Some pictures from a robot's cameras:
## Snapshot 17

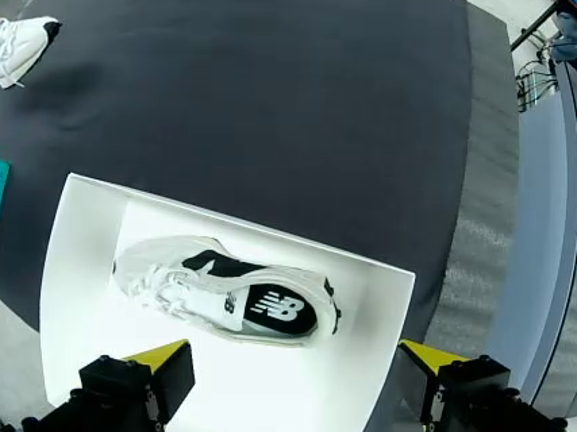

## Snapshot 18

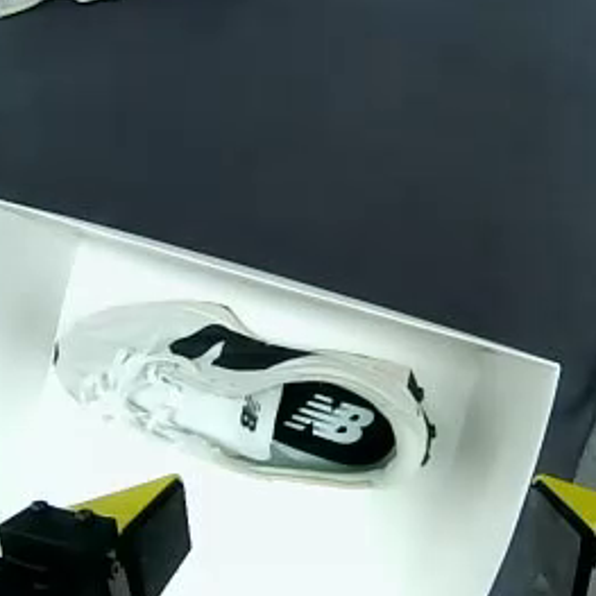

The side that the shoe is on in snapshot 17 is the left.
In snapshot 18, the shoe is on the left.
